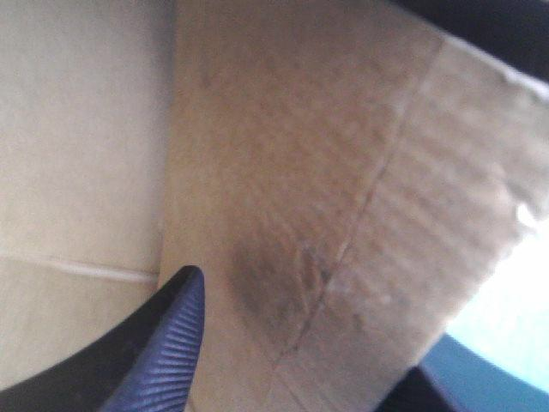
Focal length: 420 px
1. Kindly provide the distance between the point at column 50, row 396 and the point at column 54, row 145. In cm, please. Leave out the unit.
19.1
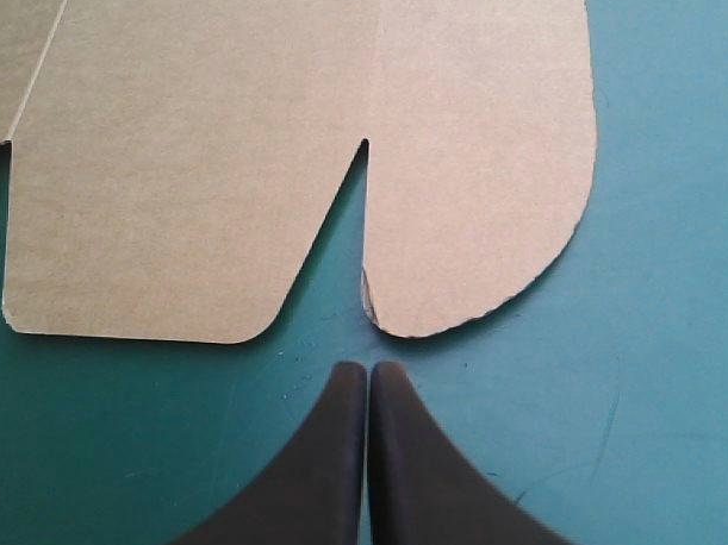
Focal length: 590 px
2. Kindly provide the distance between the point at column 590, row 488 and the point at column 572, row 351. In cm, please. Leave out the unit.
4.7
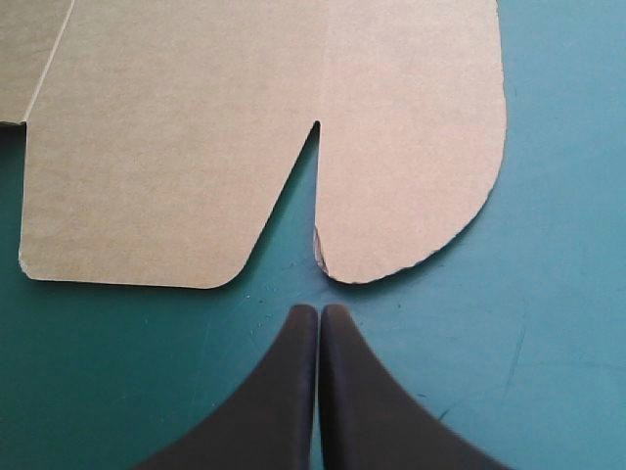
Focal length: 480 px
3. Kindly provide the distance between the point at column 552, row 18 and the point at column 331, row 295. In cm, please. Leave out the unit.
20.2
